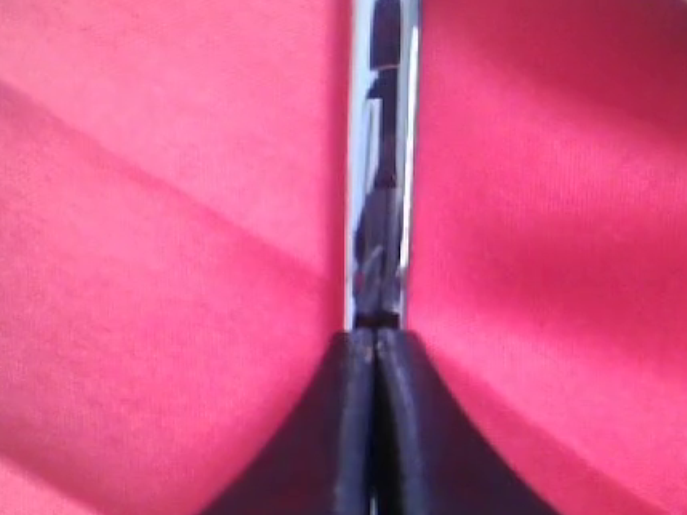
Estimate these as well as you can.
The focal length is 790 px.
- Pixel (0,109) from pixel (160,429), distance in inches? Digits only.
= 2.2
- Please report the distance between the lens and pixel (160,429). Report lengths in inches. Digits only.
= 5.3
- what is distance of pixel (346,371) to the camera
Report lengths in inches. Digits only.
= 4.0
